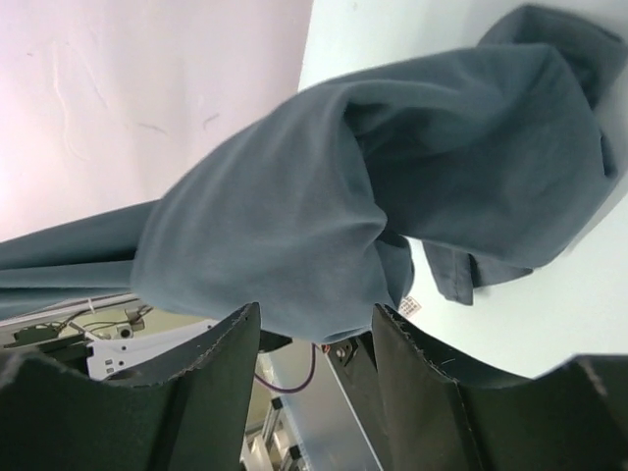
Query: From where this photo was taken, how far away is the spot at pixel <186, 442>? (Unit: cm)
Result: 7.4 cm.
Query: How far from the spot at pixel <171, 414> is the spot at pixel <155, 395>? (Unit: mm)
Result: 8 mm.
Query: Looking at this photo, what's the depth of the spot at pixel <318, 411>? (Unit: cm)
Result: 73.8 cm.
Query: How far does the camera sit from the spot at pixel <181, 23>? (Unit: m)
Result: 0.545 m.
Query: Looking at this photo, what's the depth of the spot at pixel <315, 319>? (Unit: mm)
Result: 205 mm.
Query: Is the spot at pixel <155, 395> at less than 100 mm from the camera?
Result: Yes.
